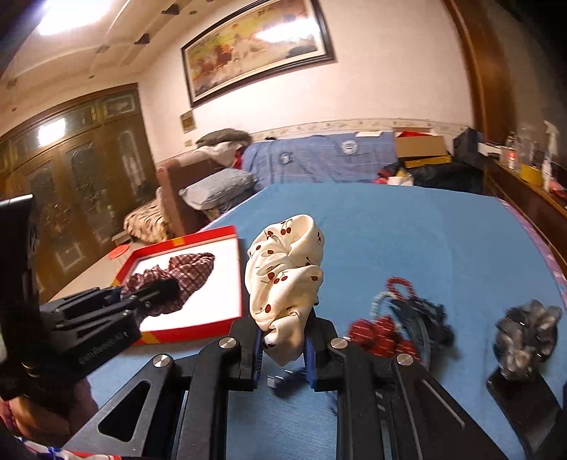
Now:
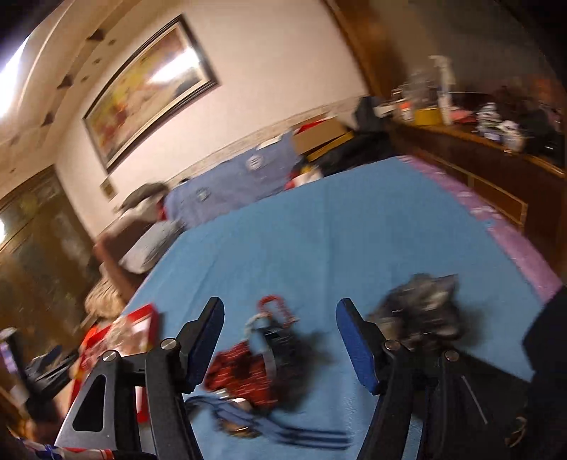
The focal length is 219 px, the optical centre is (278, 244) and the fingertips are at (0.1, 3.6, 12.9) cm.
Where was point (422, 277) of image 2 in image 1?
[537, 304]
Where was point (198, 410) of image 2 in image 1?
[309, 385]
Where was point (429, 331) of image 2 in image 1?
[538, 347]
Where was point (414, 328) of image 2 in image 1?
[529, 343]
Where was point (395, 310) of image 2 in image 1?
[523, 324]
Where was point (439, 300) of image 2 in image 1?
[550, 323]
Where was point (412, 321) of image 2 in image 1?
[529, 336]
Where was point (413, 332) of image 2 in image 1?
[527, 346]
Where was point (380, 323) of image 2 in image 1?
[513, 333]
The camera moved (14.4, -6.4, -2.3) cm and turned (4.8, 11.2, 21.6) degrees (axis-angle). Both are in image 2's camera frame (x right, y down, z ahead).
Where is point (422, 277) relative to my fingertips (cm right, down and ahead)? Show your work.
Same point in image 1: (537, 304)
Lens distortion: too large to triangulate
Depth by eye ~ 17.6 cm
Right of the camera ~ 13.9 cm
Down from the camera ~ 3.2 cm
Offset = (right, down, depth) - fingertips = (13.9, 3.2, 17.6) - (0.1, 3.6, 12.9) = (13.8, -0.4, 4.7) cm
Is that point where the fingertips would close? no
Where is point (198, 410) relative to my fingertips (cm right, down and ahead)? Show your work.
Same point in image 1: (309, 385)
Lens distortion: too large to triangulate
Depth by eye ~ 20.2 cm
Right of the camera ~ -10.2 cm
Down from the camera ~ 21.0 cm
Offset = (right, down, depth) - fingertips = (-10.2, 21.0, 20.2) - (0.1, 3.6, 12.9) = (-10.3, 17.4, 7.3) cm
Is that point where the fingertips would close? no
